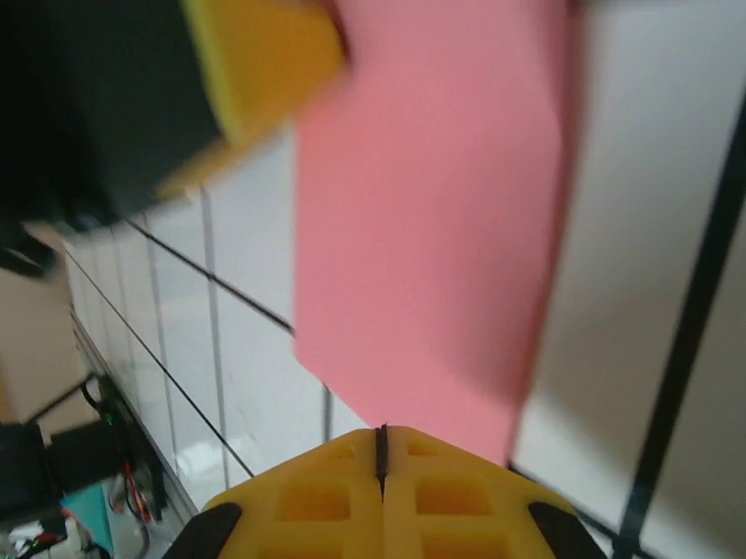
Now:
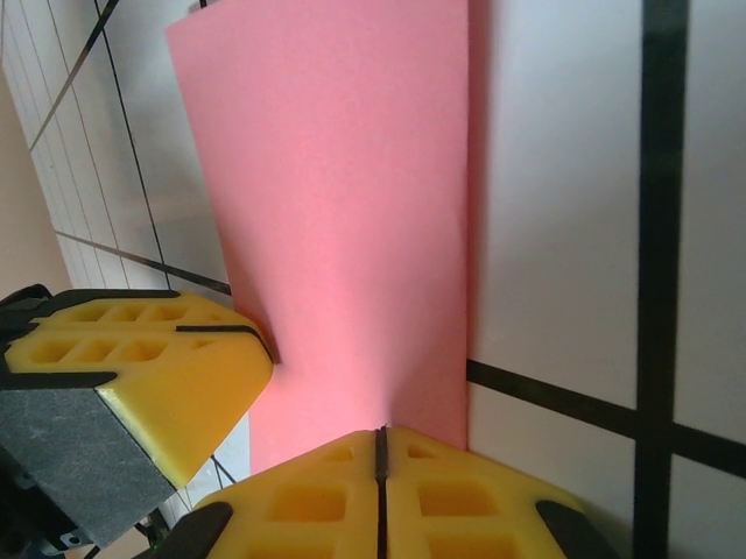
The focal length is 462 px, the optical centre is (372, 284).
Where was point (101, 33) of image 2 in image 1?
out of view
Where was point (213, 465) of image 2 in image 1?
[208, 285]
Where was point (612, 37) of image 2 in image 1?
out of view
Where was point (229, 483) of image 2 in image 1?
[224, 298]
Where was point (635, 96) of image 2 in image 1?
out of view
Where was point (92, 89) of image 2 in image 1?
out of view
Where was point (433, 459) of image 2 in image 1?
on the gripper
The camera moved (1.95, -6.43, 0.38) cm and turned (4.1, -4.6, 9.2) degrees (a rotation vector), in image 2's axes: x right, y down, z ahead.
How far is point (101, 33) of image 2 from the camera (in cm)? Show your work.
Same point in image 1: out of view, so can't triangulate
Depth ≈ 18.3 cm
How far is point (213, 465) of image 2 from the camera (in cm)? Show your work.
Same point in image 1: (208, 285)
Lens distortion: small
Without the rotation = (208, 285) rotated by (-4.1, 4.6, -9.2) degrees = (253, 340)
Parallax in y = 340 - 465 = -125 px
Pixels from centre = 340 - 284 = 56 px
Depth = (focal length × move down - pixels from centre × move ahead) / parallax = (462 × (-6.43) - 56 × 0.38) / (-125) = (-2970.66 - 21.28) / (-125) = -2991.94 / (-125) = 23.9 cm
